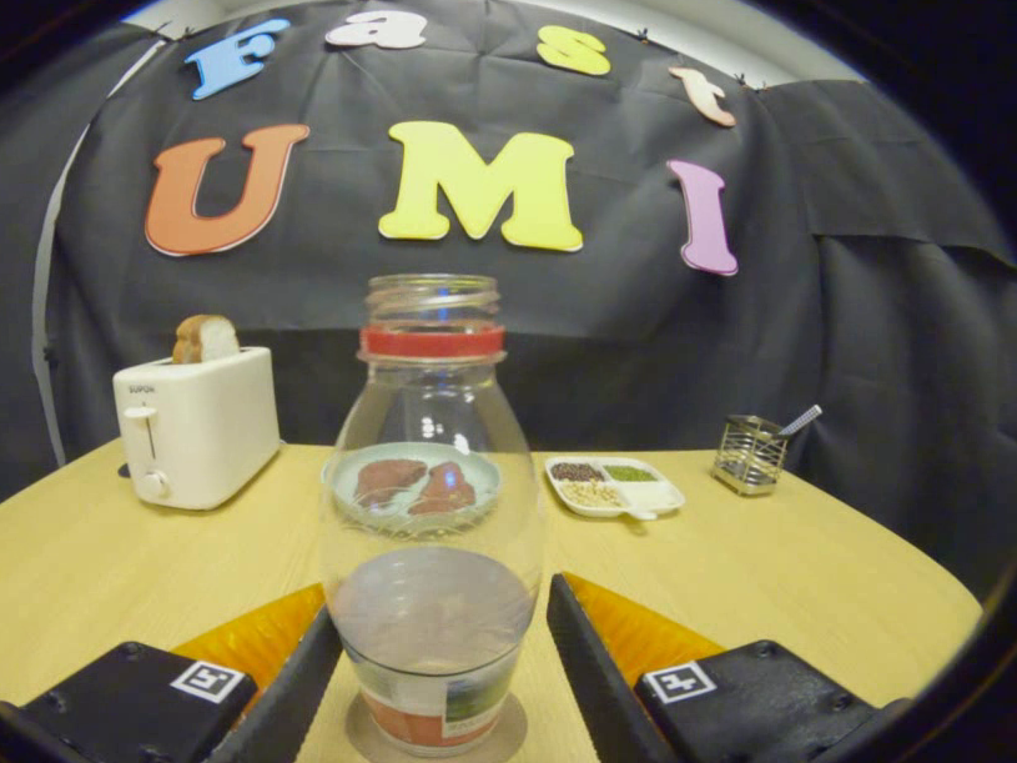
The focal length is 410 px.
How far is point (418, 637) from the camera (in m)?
0.09
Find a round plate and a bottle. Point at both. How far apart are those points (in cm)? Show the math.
Round plate: at (391, 521), depth: about 8.9 cm
Bottle: at (429, 480), depth: about 8.9 cm
Gap across the image: about 1.4 cm
Depth gap = 8.9 - 8.9 = 0.0 cm
Distance = sqrt(gap across the image^2 + depth gap^2) = sqrt(1.4^2 + 0.0^2) = 1.4 cm
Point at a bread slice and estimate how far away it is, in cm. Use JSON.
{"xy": [207, 336], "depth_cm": 38.2}
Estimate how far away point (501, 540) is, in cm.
9.4
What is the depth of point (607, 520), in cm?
39.6
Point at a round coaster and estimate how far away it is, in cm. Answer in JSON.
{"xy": [513, 733], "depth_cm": 16.0}
